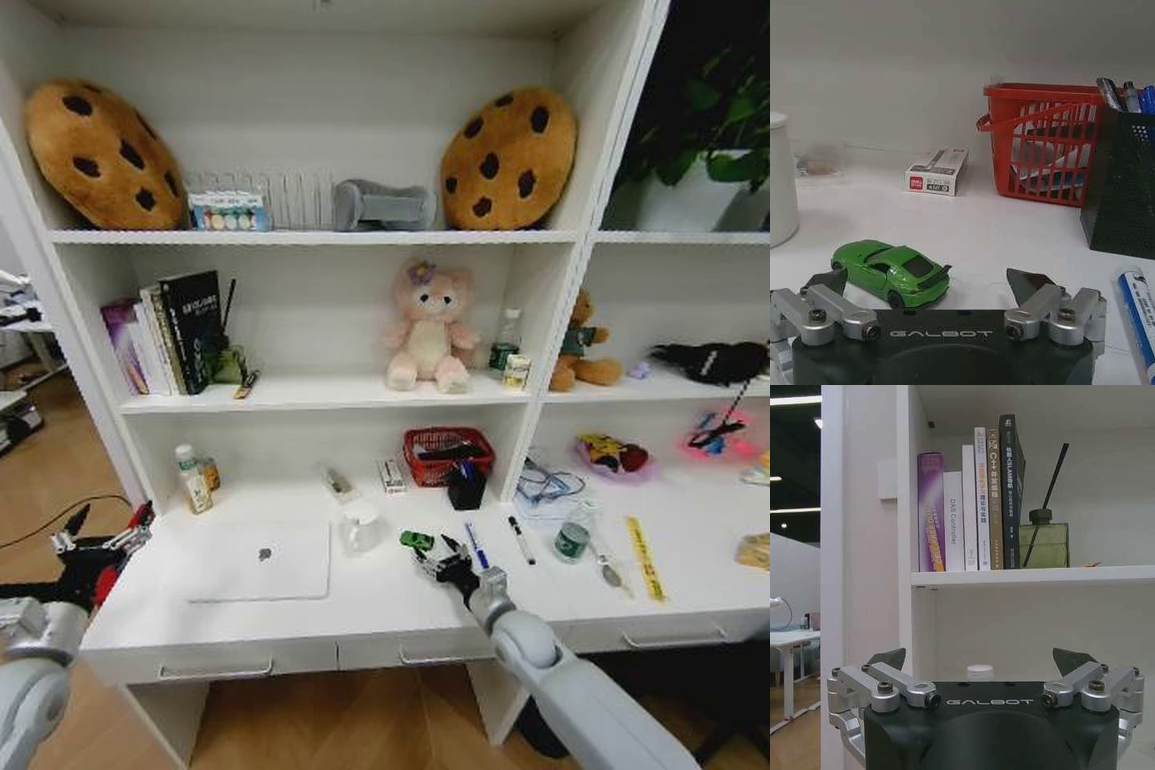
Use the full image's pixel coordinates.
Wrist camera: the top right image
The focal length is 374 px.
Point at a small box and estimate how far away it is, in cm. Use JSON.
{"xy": [936, 170], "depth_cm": 42.5}
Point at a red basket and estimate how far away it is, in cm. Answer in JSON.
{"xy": [1038, 142], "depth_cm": 37.3}
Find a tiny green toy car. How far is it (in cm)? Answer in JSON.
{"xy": [893, 272], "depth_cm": 21.5}
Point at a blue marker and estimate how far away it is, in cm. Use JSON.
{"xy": [1154, 342], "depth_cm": 17.5}
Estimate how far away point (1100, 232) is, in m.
0.290
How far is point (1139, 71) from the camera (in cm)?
47.3
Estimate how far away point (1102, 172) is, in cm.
28.9
